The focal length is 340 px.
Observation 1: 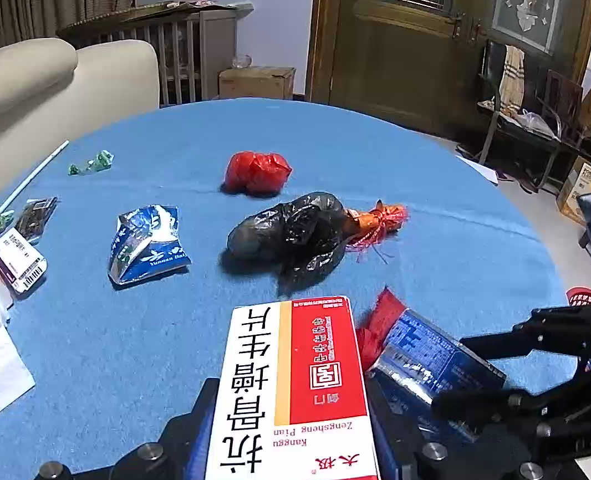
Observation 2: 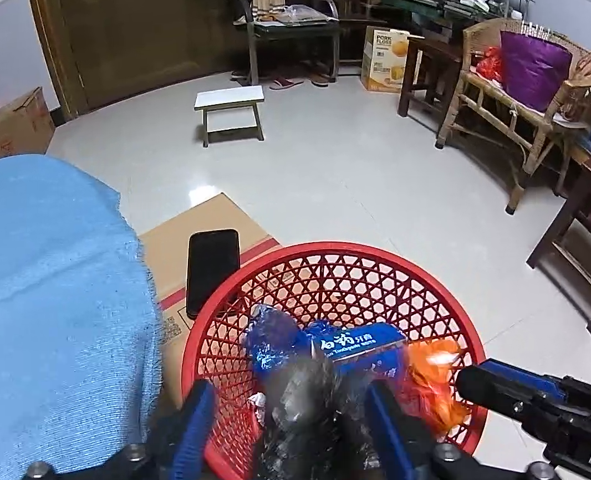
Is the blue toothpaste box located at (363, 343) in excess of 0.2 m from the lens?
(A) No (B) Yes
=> (B) Yes
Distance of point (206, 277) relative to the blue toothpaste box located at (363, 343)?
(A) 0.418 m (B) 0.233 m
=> (B) 0.233 m
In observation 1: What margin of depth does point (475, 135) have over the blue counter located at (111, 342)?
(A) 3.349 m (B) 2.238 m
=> (B) 2.238 m
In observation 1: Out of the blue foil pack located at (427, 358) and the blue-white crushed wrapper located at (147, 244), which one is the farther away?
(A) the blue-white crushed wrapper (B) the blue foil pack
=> (A) the blue-white crushed wrapper
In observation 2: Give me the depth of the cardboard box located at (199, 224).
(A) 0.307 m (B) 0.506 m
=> (B) 0.506 m
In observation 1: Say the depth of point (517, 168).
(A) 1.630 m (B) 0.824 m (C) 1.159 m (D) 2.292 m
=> (D) 2.292 m
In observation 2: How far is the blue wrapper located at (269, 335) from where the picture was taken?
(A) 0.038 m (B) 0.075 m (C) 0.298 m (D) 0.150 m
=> (C) 0.298 m
